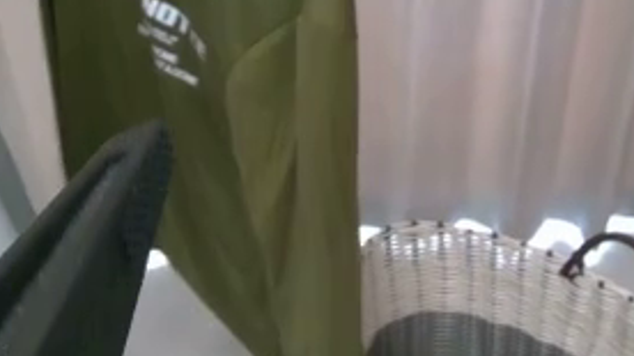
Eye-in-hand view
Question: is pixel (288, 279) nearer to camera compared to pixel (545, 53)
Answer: Yep

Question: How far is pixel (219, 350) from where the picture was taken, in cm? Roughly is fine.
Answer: About 138cm

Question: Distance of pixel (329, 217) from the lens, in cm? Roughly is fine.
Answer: About 55cm

